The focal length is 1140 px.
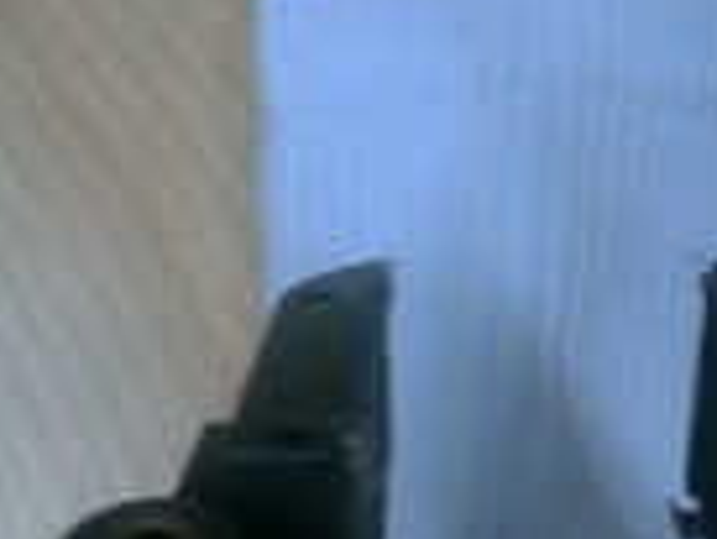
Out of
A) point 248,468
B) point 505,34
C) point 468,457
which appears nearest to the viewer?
point 248,468

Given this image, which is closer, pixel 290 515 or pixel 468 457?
pixel 290 515

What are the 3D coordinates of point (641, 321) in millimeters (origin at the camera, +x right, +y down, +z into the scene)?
(37, 7, 147)

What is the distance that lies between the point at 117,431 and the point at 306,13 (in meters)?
0.066

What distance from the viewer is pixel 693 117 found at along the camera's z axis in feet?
0.513

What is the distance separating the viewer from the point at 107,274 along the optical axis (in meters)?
0.164

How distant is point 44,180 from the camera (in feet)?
0.562

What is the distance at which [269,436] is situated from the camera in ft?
0.250

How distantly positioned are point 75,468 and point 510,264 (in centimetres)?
6.4

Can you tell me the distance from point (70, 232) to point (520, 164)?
6.5 cm

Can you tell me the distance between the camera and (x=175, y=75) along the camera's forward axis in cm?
17.5

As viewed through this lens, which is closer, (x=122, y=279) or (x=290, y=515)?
(x=290, y=515)

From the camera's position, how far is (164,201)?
0.167m

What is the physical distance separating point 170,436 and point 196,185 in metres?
0.037

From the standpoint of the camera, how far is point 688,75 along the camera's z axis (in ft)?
0.520

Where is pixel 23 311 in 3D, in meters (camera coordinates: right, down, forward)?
(-0.047, 0.006, 0.164)

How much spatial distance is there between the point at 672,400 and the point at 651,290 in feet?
0.050

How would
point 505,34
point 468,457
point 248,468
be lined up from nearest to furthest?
point 248,468, point 468,457, point 505,34

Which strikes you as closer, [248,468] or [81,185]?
[248,468]

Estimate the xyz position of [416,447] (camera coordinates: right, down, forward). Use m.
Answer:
(0.008, 0.023, 0.146)

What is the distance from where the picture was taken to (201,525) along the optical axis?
0.072m

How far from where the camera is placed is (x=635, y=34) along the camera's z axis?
16.2 centimetres

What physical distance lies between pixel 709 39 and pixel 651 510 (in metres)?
0.068
